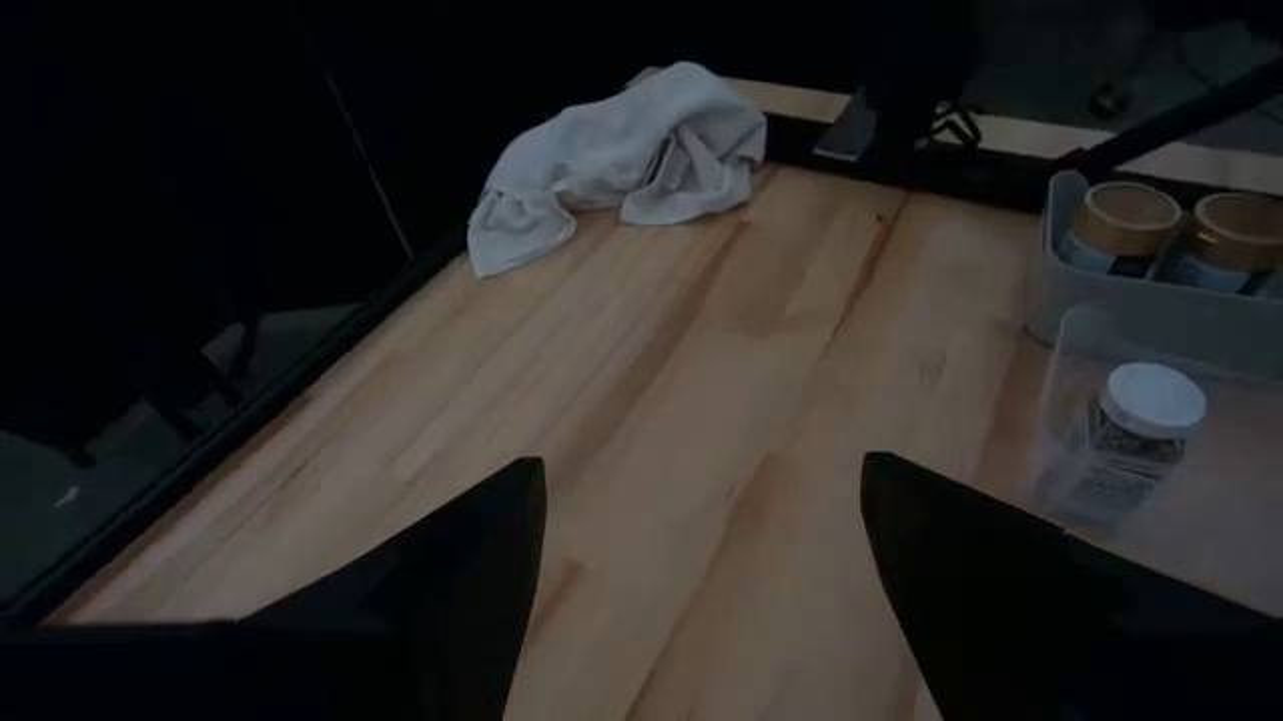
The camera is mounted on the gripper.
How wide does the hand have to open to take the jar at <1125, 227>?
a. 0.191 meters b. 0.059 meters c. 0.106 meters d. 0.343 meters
b.
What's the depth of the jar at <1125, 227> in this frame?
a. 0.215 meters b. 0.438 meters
b.
